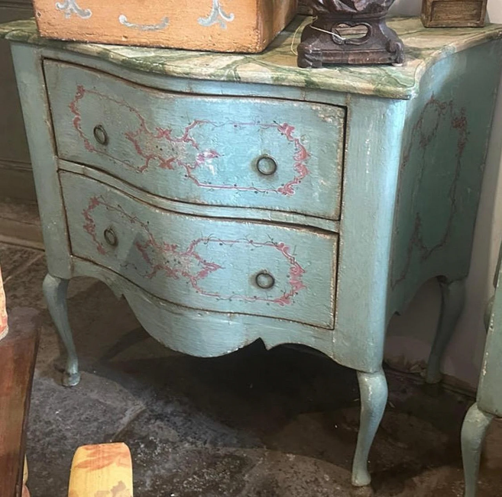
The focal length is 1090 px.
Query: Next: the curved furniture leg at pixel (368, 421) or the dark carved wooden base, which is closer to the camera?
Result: the dark carved wooden base
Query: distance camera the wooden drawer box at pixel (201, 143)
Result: 2.21 meters
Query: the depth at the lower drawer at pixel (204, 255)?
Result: 2.34 meters
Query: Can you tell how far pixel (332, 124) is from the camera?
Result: 2.12 meters
